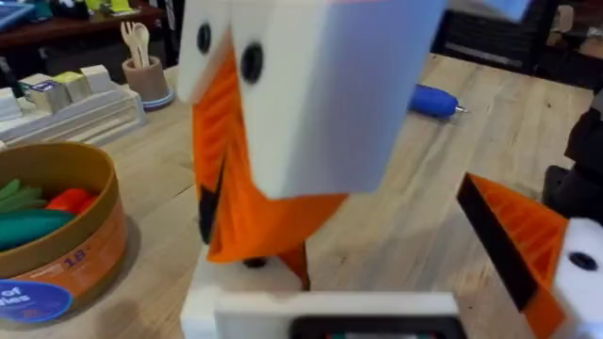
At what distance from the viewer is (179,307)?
30.2 centimetres

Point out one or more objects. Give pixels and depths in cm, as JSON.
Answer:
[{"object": "holder", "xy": [236, 297], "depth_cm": 10.4}, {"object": "bucket", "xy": [57, 226], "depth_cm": 24.6}]

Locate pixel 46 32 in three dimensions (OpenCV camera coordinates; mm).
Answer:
(-865, -482, 1175)

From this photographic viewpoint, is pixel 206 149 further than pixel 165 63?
No

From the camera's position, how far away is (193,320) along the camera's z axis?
103 millimetres

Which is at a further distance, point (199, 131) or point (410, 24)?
point (199, 131)

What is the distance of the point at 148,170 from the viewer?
0.447m

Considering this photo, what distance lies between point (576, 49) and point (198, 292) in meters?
2.015

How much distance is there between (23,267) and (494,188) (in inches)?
11.23

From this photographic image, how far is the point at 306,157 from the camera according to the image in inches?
3.52

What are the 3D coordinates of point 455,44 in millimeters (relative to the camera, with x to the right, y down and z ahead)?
(778, -637, 1703)

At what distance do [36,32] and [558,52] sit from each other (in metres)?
2.127

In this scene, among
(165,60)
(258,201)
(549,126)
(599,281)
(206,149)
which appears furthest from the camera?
(165,60)

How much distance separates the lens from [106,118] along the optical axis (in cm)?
49.7

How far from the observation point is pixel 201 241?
360 millimetres

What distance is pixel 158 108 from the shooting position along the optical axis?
575 millimetres

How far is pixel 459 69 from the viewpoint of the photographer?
2.603ft

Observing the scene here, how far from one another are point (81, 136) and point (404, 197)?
1.456ft
